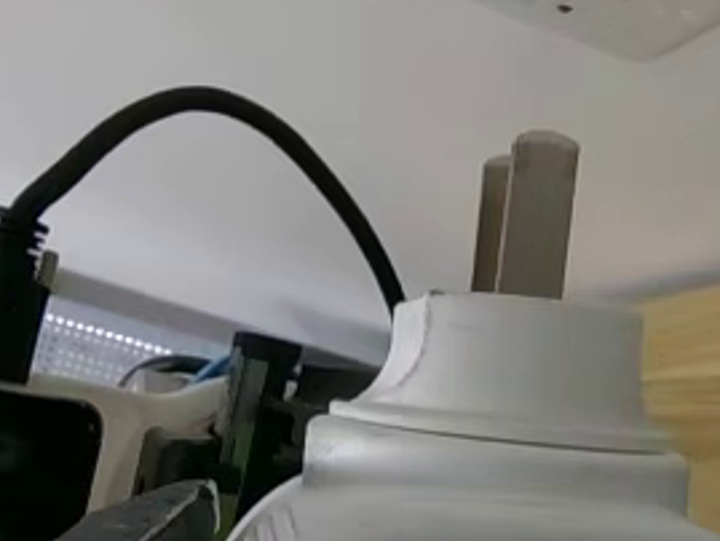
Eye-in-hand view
<question>please estimate depth for the surface at 410,470
In centimeters, please.</question>
<answer>8.9</answer>
<question>what is distance between the surface at 389,478 and the surface at 194,467
In centimeters, please.</question>
<answer>12.7</answer>
<question>Which is at a greater distance from the camera, the surface at 389,478 or the surface at 129,478?</question>
<answer>surface at 129,478</answer>
<question>How far apart are the surface at 643,510 and the surface at 129,478 in real space, point to point (centimeters)?</question>
<answer>15.3</answer>
<question>which one is more distant the surface at 194,467 or the surface at 643,510</question>
<answer>surface at 194,467</answer>
<question>Estimate the real-world distance between the surface at 410,470 and the surface at 496,470. In centimeters, please.</question>
<answer>0.7</answer>
